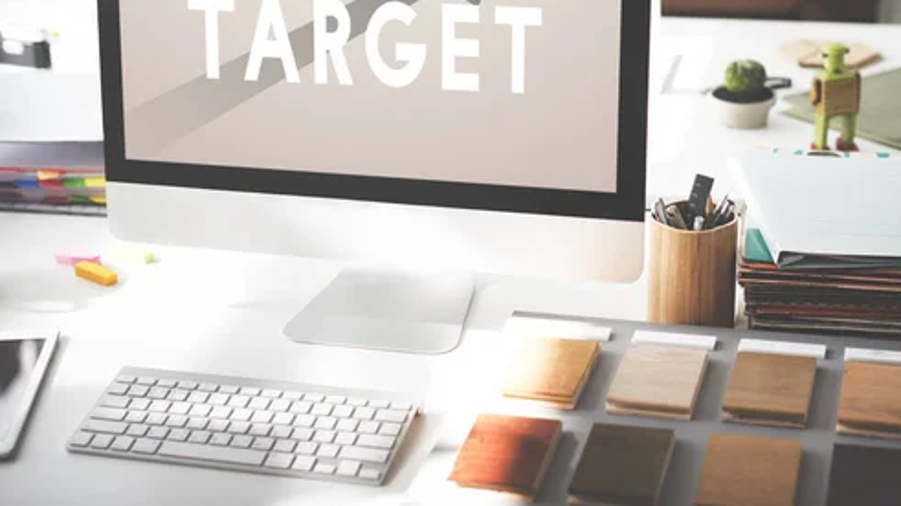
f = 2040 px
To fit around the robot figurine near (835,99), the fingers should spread 0.05m.
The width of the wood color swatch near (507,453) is 0.07m.
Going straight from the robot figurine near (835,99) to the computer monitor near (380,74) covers 0.58m.
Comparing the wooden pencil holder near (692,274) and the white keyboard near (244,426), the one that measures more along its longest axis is the white keyboard.
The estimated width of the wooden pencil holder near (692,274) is 0.08m.
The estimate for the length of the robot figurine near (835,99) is 0.12m.
